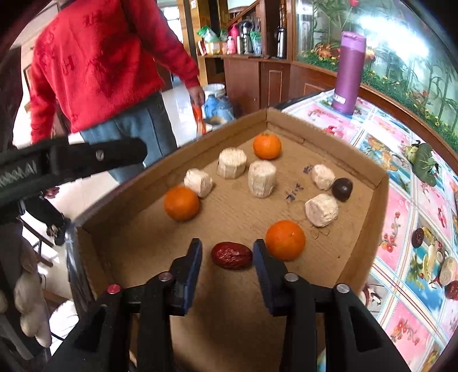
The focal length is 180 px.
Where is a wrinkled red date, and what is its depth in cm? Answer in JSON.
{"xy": [232, 255], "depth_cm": 12.6}
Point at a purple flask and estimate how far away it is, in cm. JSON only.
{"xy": [349, 73], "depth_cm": 24.4}
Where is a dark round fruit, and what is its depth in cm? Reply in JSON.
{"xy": [342, 189], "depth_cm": 16.0}
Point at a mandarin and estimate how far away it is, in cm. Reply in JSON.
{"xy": [285, 239], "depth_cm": 12.1}
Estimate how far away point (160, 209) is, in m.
0.179
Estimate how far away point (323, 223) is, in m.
0.139
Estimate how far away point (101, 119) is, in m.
0.338
